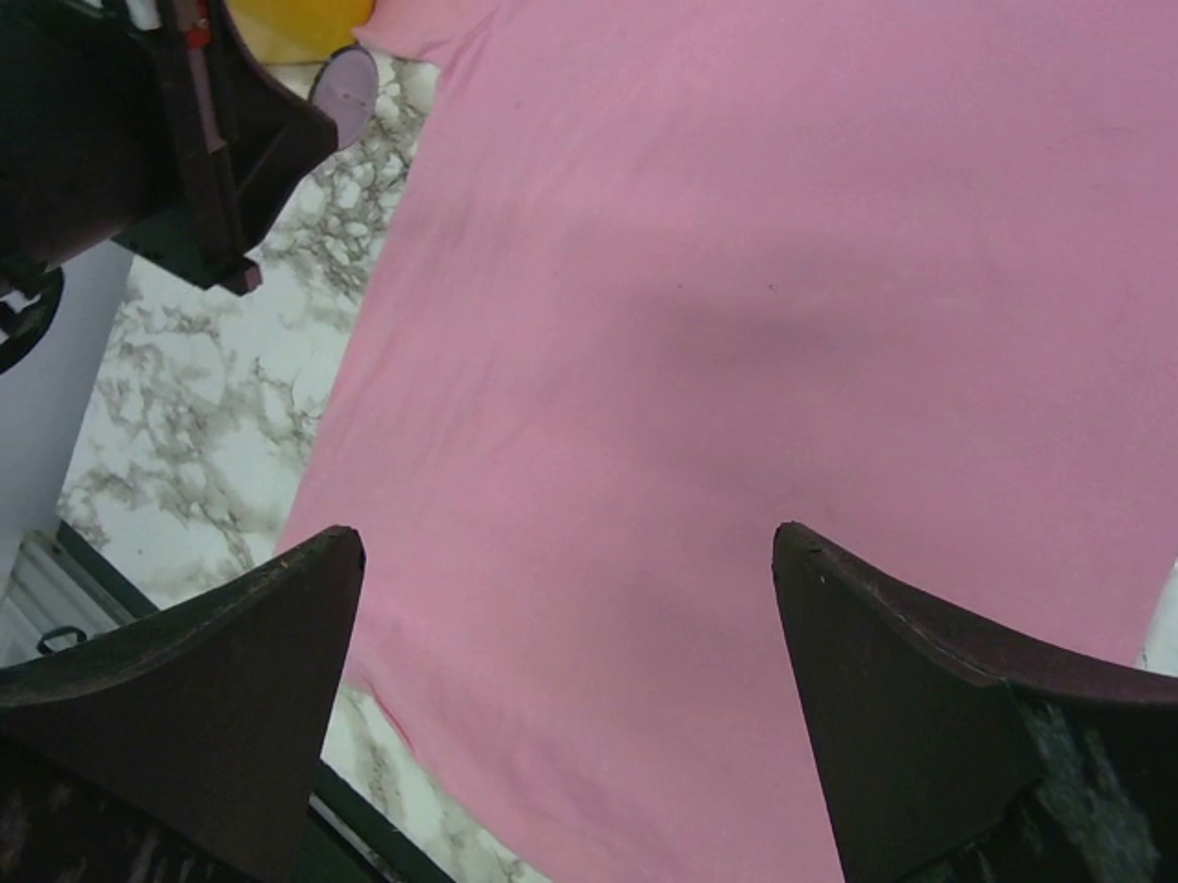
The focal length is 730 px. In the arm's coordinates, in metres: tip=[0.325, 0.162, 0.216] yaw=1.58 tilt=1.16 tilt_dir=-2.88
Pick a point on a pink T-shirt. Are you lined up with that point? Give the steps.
Pink T-shirt: at (739, 267)
Spot straight below the gripper: (813, 573)
Gap right in the picture ≈ -0.024 m
Gap up in the picture ≈ 0.149 m
Picture right, in the arm's axes = (cos(yaw), sin(yaw)) = (cos(1.58), sin(1.58)) = (-0.009, 1.000)
Picture up, in the arm's axes = (-sin(yaw), cos(yaw)) = (-1.000, -0.009)
Move = gap right · picture right + gap up · picture up = -0.024 · (-0.009, 1.000) + 0.149 · (-1.000, -0.009) = (-0.149, -0.025) m
Goal = tip + move = (0.325, 0.162) + (-0.149, -0.025) = (0.176, 0.137) m
Length of the move = √((-0.149)² + (-0.025)²) = 0.151 m
Lined up (within 0.02 m)? 0.151 ≥ 0.02, so no
